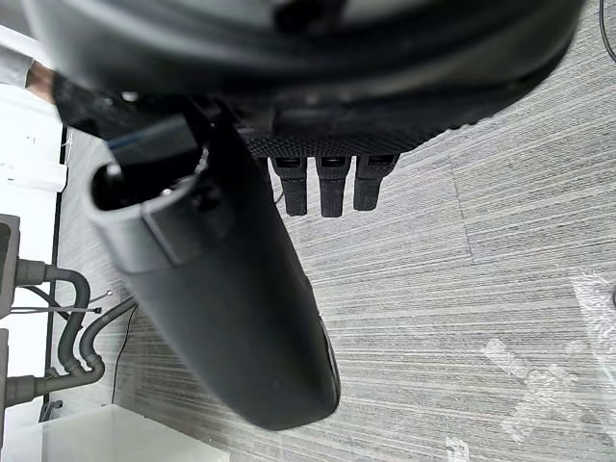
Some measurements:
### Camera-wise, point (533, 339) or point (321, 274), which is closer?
point (533, 339)

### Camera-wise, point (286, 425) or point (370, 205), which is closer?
point (286, 425)

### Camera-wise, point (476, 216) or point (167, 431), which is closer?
point (476, 216)

